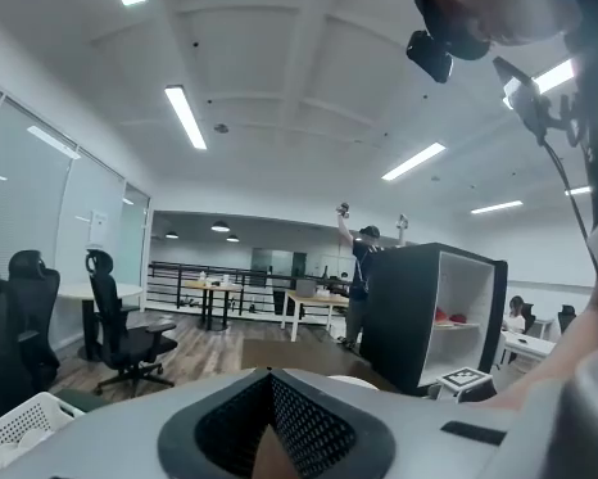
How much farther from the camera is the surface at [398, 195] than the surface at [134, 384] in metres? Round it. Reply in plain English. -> by 3.6 meters
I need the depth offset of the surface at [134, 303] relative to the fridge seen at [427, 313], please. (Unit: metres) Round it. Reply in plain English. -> It's 2.2 meters deeper.
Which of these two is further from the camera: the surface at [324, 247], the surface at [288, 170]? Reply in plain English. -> the surface at [324, 247]
